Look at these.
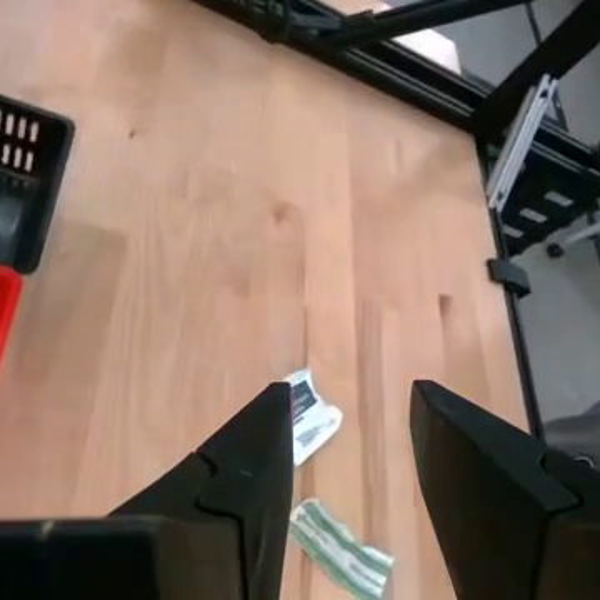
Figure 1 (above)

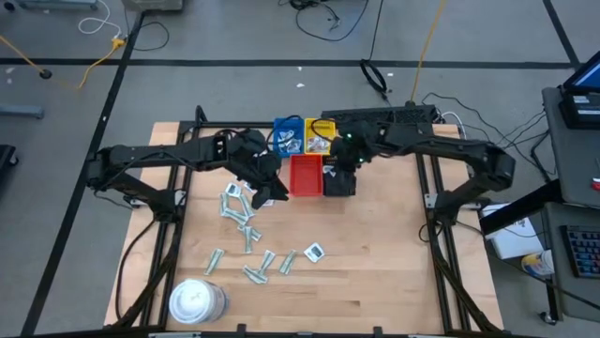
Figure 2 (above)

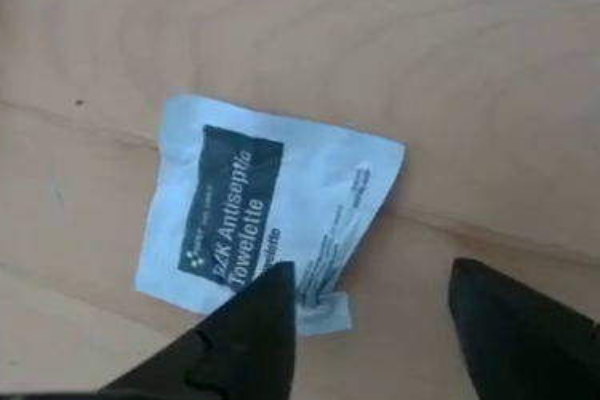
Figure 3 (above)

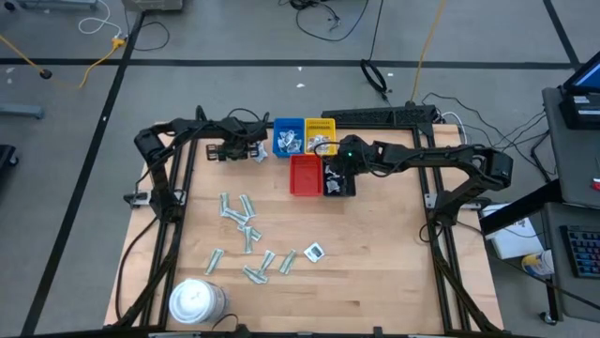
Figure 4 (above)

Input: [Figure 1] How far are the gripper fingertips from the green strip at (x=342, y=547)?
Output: 0.274 m
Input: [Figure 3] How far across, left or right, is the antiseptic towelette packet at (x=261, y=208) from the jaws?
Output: left by 0.023 m
